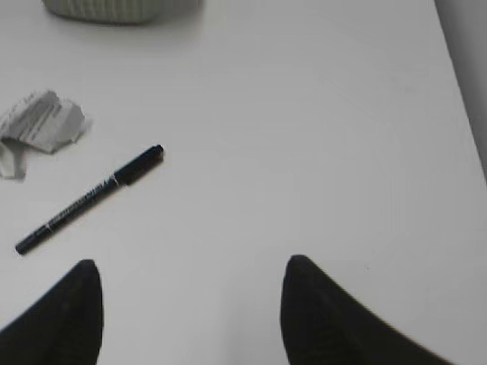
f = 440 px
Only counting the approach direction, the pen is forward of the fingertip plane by 21.9cm.
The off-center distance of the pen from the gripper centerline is 7.8cm to the left.
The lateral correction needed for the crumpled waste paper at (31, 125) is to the left.
